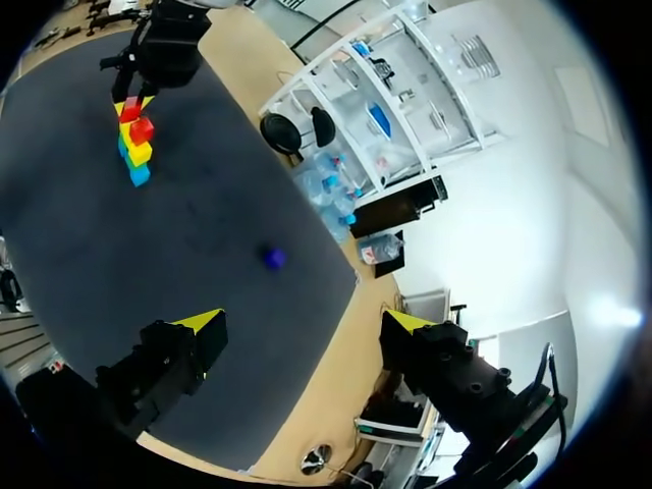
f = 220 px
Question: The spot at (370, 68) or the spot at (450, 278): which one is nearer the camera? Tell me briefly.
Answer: The spot at (370, 68) is nearer the lens.

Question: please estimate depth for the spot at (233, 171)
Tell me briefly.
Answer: It's 0.45 metres away.

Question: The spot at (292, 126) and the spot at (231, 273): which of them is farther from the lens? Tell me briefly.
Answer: Looks like the spot at (292, 126).

